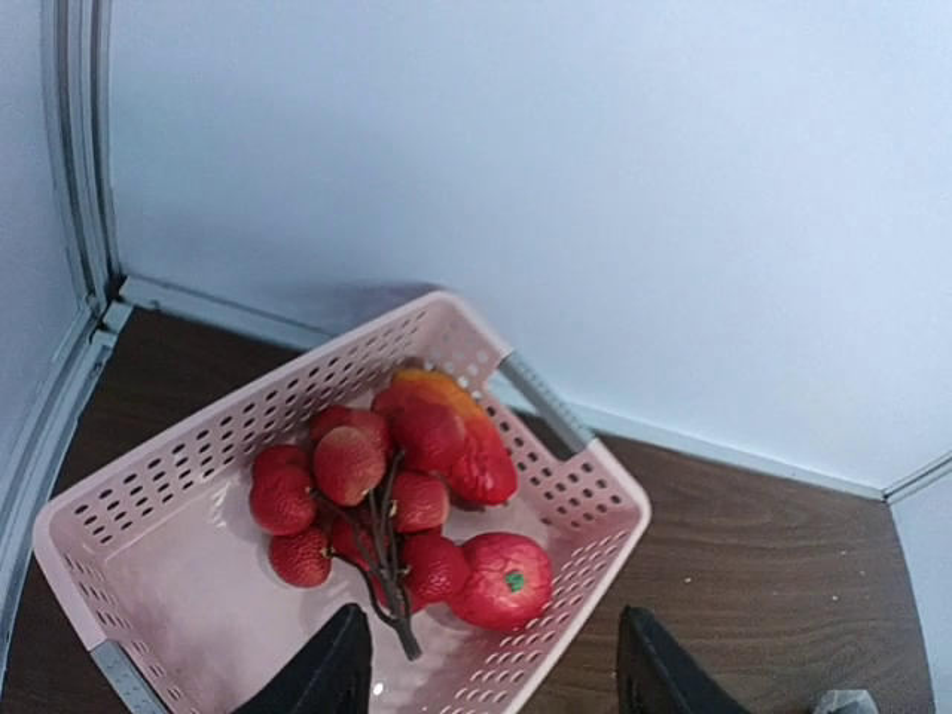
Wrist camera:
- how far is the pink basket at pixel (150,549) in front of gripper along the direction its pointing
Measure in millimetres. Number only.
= 106
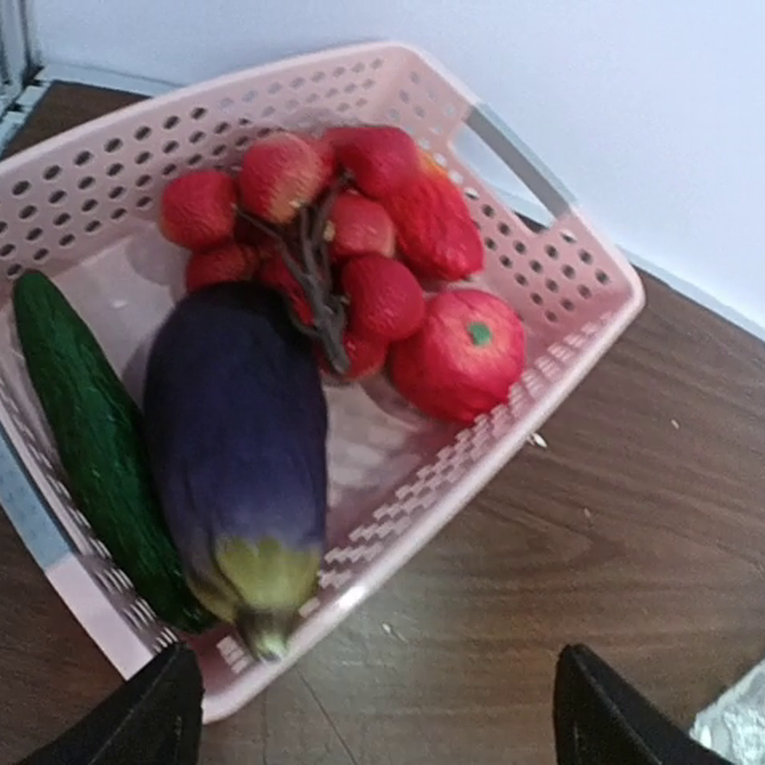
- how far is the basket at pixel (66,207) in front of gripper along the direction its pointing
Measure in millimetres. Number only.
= 159
